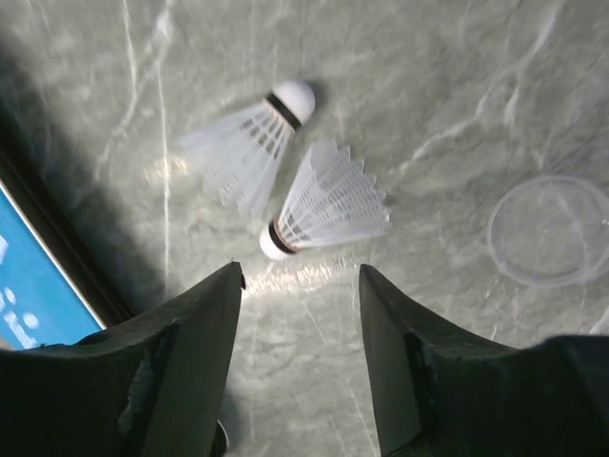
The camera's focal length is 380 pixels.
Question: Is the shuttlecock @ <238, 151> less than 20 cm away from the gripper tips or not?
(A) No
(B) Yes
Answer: (B)

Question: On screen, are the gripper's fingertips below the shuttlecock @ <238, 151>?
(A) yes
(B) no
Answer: (A)

